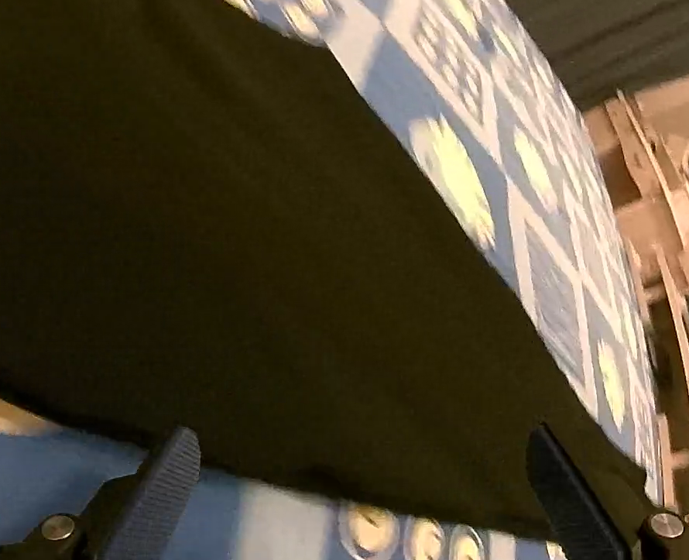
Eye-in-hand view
Which sits closer to the camera, the surface at x=94, y=16 or the surface at x=625, y=60, in this frame? The surface at x=94, y=16.
Next, the distance between the surface at x=6, y=290 and the surface at x=500, y=382. 31.1 centimeters.
Camera-to-surface at x=500, y=382 range? 32.8 centimeters.
the surface at x=677, y=46 vs the surface at x=7, y=22, which is further away The surface at x=677, y=46.
For the log: distance between the surface at x=37, y=291 and the surface at x=7, y=22? 11.2 centimeters.
How far from the camera would you say the surface at x=6, y=290 is? 11.6 centimeters.
So how far away from us is the surface at x=37, y=291 in this picture? 12.4 centimeters.
